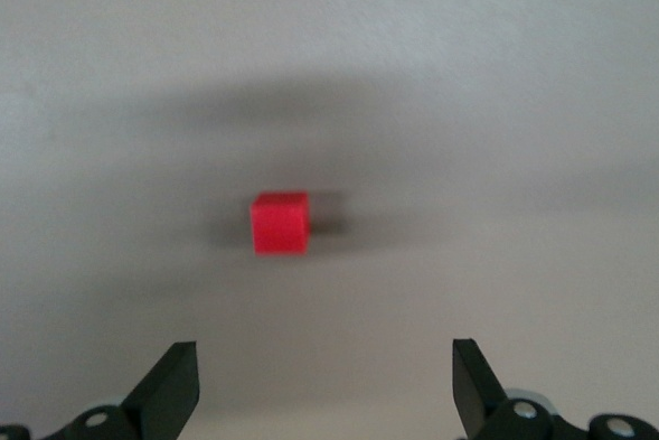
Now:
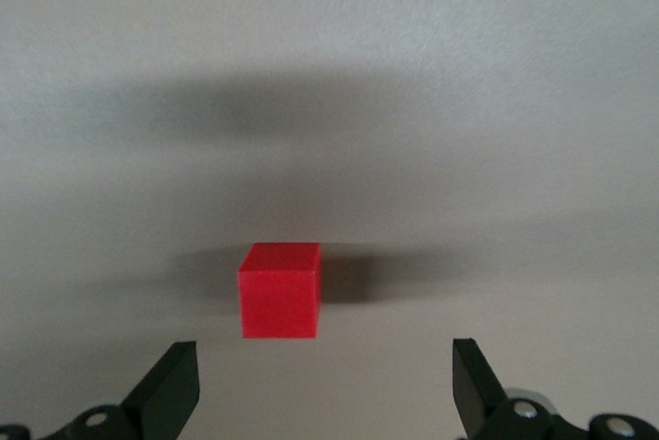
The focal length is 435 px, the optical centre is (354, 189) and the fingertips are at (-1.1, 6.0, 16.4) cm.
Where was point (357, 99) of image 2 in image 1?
[356, 93]
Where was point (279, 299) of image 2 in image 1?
[282, 226]
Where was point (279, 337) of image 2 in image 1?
[283, 253]
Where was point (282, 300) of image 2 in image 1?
[286, 228]
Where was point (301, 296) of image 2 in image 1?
[302, 226]
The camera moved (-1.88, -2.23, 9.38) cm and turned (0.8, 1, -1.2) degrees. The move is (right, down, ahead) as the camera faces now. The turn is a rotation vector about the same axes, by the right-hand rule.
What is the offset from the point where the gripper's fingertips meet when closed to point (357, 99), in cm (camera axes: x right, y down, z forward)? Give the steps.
Same point in image 1: (356, 93)
Lens distortion: small
Corrected for the turn = (356, 93) rotated by (-0.8, -1, 1.2) degrees = (350, 99)
Shift in x = 350 − 357 = -7 px, too small to triangulate
Depth by eye ≈ 21.0 cm
Right of the camera = (x − centre x) × depth / focal length = (357 − 354) × 21.0 / 435 = 0.1 cm
Down from the camera = (y − centre y) × depth / focal length = (99 − 189) × 21.0 / 435 = -4.3 cm
Offset = (right, down, depth) − fingertips = (0.1, -4.3, 21.0) − (-1.1, 6.0, 16.4) = (1.2, -10.3, 4.6) cm
Would closing now pinch that exact spot? no
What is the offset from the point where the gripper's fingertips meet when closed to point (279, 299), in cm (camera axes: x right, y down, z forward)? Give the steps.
Same point in image 1: (282, 226)
Lens distortion: small
Corrected for the turn = (282, 226) rotated by (-0.8, -1, 1.2) degrees = (273, 231)
Shift in y = 231 − 299 = -68 px
Pixels from centre = 231 − 189 = 42 px
Depth = (focal length × move down − pixels from centre × move ahead) / shift = (435 × (-2.23) − 42 × 9.38) / (-68) = (-970.05 − 393.96) / (-68) = -1364.01 / (-68) = 20.1 cm
Right of the camera = (x − centre x) × depth / focal length = (279 − 354) × 20.1 / 435 = -3.5 cm
Down from the camera = (y − centre y) × depth / focal length = (299 − 189) × 20.1 / 435 = 5.1 cm
Offset = (right, down, depth) − fingertips = (-3.5, 5.1, 20.1) − (-1.1, 6.0, 16.4) = (-2.4, -0.9, 3.7) cm
Would closing now pinch that exact spot? no
